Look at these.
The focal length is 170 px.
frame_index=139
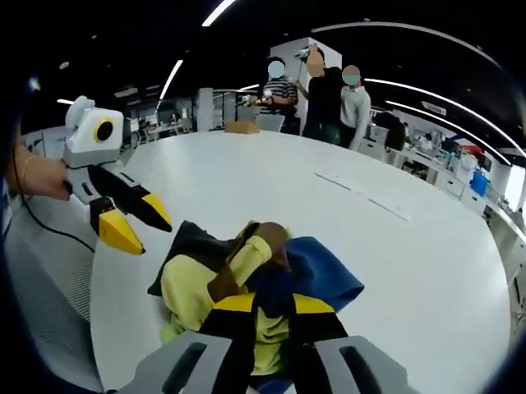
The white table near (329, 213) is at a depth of 12.2 in.
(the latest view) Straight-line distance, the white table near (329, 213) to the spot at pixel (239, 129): 47.4 in.
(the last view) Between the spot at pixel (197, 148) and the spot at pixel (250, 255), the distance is 32.6 in.
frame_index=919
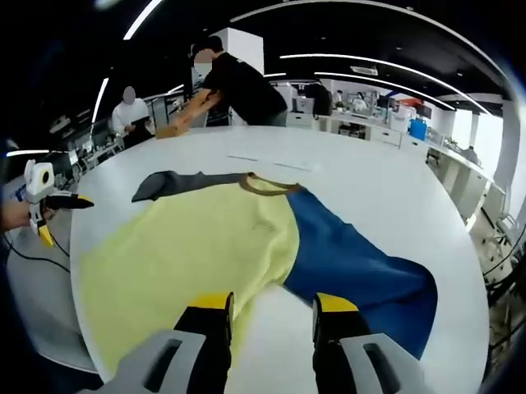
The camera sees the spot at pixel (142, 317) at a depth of 5.1 in.
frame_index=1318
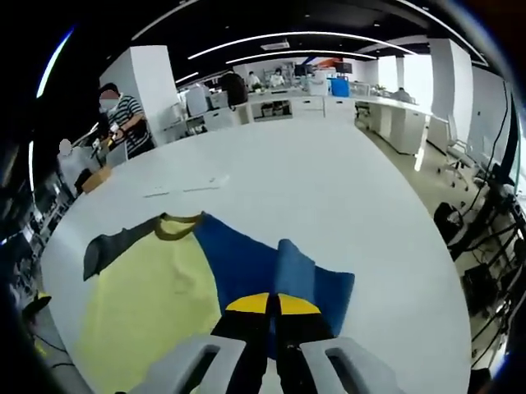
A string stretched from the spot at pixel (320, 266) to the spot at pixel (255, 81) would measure 222.6 in.
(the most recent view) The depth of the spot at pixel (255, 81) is 162.9 in.
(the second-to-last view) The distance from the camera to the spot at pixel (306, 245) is 8.6 in.
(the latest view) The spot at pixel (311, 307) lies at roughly 3.5 in from the camera.
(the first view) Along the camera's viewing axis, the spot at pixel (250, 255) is 4.2 in out.
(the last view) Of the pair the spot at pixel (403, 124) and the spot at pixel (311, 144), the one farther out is the spot at pixel (403, 124).
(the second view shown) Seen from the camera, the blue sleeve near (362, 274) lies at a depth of 6.6 in.
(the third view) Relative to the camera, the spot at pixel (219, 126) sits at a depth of 78.6 in.
